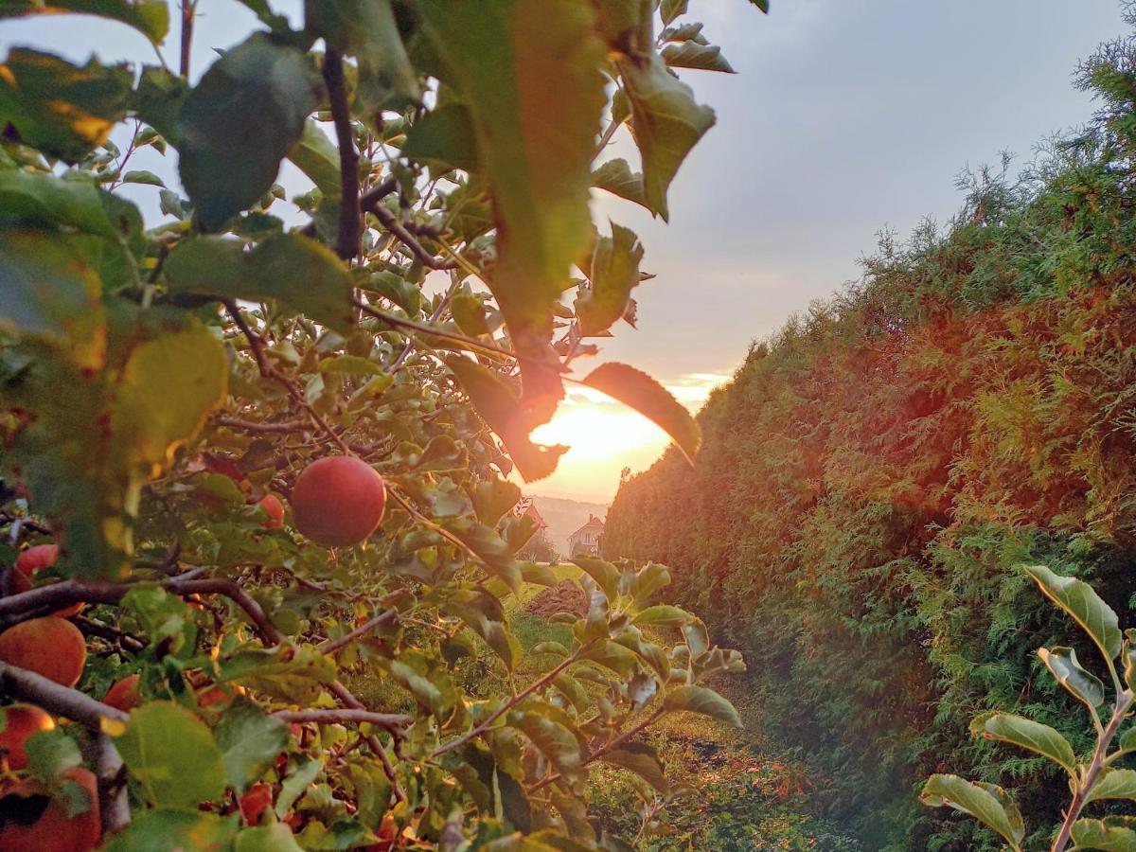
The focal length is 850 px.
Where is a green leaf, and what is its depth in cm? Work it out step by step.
Position in the image: (243, 126)
Edge pixels: (198, 217), (284, 44)
Span in pixels = √((284 − 198)² + (217 − 44)²) = 193 px
Physical span ≈ 8.1 cm
Distance = focal length × physical span ÷ span in pixels = 850 × 8.1 ÷ 193 = 35.7 cm
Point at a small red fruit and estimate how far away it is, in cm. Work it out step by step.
Position in the image: (339, 501)
Edge pixels: (292, 517), (385, 485)
Span in pixels = √((385 − 292)² + (517 − 485)²) = 98 px
Physical span ≈ 8.2 cm
Distance = focal length × physical span ÷ span in pixels = 850 × 8.2 ÷ 98 = 71.1 cm
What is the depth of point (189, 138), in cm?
34.7
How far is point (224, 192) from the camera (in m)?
0.35
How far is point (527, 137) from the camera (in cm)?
22.8
